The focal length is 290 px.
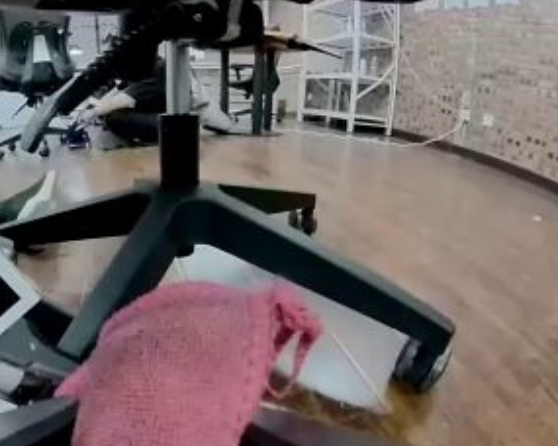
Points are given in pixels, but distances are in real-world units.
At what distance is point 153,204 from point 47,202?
372 mm

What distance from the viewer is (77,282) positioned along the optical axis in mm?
393

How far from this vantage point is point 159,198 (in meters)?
0.320

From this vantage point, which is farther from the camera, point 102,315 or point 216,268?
point 216,268

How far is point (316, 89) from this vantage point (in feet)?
14.455

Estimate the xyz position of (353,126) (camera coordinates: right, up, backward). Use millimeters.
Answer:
(808, 1000, -3268)

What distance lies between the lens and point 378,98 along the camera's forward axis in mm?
3578

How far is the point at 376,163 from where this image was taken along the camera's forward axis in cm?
171.6

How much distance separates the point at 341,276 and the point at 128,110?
64.59 inches

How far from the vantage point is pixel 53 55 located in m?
1.256

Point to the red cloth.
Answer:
[173,411]

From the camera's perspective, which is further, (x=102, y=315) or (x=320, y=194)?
(x=320, y=194)

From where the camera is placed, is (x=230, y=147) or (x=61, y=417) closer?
(x=61, y=417)

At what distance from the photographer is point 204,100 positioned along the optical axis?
190.4 centimetres

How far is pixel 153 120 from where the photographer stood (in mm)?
1622

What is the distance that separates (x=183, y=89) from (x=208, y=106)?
1.805 meters

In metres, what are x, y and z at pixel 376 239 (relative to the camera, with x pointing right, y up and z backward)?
(0.234, -0.037, -0.752)

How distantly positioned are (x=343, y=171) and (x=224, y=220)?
1.156m
